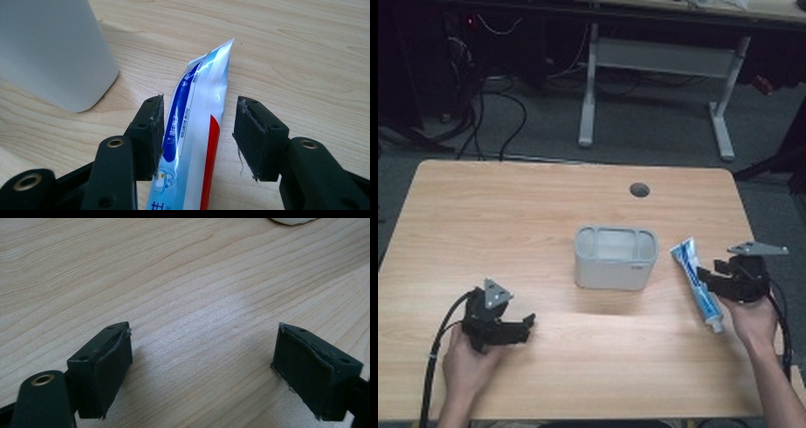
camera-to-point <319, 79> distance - 19.1 cm.
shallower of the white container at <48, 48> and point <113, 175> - Point <113, 175>.
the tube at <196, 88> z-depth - 15.3 cm.
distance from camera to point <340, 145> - 15.8 cm.
